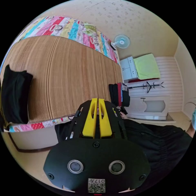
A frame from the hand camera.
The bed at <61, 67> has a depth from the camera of 37.6 cm.
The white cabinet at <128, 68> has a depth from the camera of 183.6 cm.
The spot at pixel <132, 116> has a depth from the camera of 239.3 cm.
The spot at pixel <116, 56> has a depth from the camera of 113.9 cm.
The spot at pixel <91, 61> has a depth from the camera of 62.2 cm.
